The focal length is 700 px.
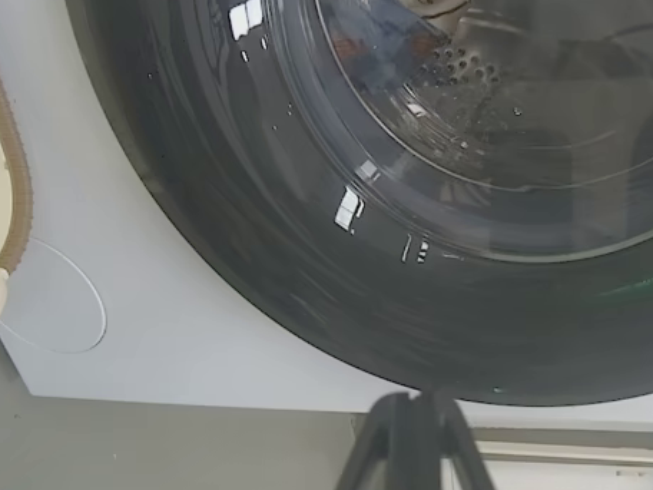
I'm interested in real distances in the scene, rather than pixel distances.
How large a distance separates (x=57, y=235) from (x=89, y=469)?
0.317 metres

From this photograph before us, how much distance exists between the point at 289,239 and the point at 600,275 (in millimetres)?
187

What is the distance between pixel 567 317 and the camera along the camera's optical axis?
0.403 metres

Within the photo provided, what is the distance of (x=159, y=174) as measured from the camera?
419 millimetres

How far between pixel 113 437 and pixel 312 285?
0.438m

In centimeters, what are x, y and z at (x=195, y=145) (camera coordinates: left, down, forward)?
(7.0, -5.5, 40.5)

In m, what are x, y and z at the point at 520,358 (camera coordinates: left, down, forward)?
(-0.118, 0.069, 0.412)

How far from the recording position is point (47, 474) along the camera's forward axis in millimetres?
668

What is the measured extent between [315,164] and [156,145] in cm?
8.9

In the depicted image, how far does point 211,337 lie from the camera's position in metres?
0.528

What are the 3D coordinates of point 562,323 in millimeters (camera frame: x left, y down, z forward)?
(-142, 47, 404)

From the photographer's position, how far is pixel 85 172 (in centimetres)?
48.4

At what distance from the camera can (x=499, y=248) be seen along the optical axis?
1.407 feet

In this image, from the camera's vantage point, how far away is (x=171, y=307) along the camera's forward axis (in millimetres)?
524

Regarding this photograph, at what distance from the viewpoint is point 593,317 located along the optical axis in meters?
0.398

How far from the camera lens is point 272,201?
16.37 inches

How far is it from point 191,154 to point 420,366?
0.185m
